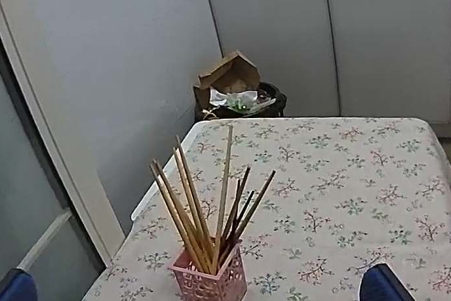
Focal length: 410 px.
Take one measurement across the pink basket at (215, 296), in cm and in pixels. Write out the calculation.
Real span ≈ 9.7 cm
Opposite edges: (179, 288), (246, 280)
Apparent span = sqrt((246 - 179)^2 + (288 - 280)^2) = 67 px
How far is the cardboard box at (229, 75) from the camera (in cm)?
131.1
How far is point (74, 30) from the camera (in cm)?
80.0
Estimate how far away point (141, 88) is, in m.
1.026
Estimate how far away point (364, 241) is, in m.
0.609
